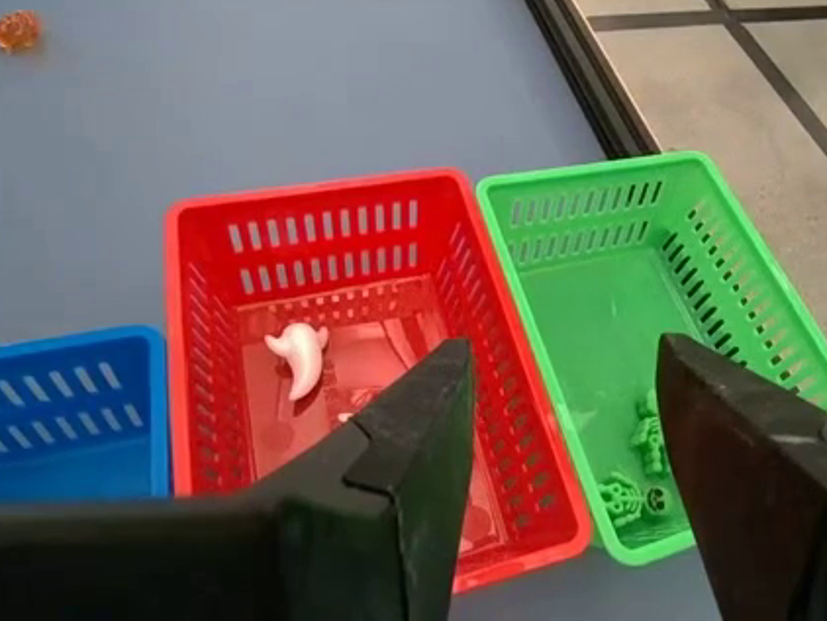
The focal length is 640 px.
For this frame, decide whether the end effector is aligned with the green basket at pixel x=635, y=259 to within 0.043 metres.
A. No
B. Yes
A.
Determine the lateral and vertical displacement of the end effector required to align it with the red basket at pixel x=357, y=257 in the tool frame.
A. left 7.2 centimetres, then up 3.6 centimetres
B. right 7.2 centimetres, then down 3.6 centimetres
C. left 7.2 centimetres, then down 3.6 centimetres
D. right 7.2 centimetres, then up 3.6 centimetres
C.
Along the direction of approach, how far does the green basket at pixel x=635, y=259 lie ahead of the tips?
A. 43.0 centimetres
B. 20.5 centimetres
B.
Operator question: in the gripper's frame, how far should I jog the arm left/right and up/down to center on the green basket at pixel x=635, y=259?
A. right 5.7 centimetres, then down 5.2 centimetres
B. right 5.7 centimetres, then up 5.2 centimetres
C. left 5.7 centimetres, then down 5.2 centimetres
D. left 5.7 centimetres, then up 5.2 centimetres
A.
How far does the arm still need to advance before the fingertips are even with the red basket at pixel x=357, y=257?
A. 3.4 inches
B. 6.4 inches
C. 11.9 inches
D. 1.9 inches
B.
